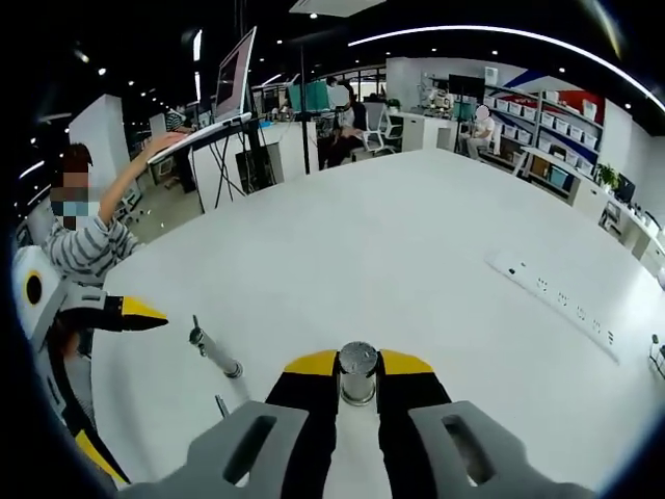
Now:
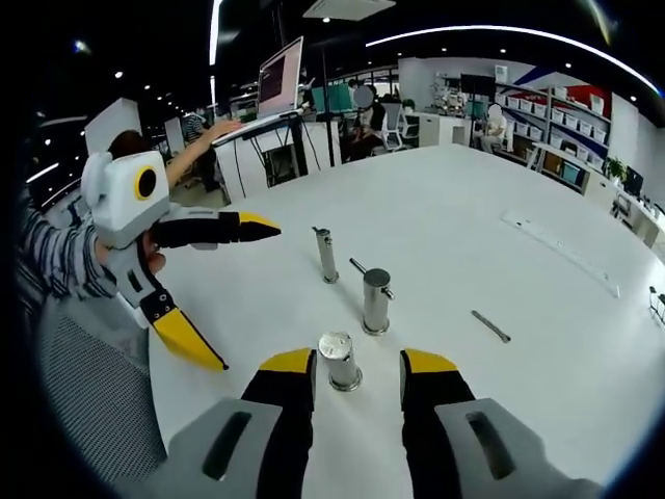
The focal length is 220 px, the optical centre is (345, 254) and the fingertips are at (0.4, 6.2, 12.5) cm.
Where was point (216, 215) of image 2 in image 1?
[102, 304]
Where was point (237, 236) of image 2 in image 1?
[127, 326]
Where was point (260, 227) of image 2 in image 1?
[146, 318]
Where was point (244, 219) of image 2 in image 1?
[127, 311]
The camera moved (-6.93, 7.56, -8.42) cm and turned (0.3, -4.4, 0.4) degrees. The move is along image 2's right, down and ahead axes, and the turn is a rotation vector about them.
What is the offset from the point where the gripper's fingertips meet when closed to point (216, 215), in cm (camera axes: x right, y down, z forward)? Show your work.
In image 1: (102, 304)
Lens distortion: too large to triangulate
Depth by eye ~ 19.2 cm
Right of the camera ~ -13.0 cm
Down from the camera ~ -3.9 cm
Offset = (right, down, depth) - fingertips = (-13.0, -3.9, 19.2) - (0.4, 6.2, 12.5) = (-13.4, -10.1, 6.7) cm
If I closed now, would that point be between the fingertips? no
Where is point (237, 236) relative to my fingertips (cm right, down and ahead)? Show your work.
In image 1: (127, 326)
Lens distortion: too large to triangulate
Depth by eye ~ 20.6 cm
Right of the camera ~ -11.1 cm
Down from the camera ~ -1.8 cm
Offset = (right, down, depth) - fingertips = (-11.1, -1.8, 20.6) - (0.4, 6.2, 12.5) = (-11.5, -8.0, 8.1) cm
If I closed now, would that point be between the fingertips? no
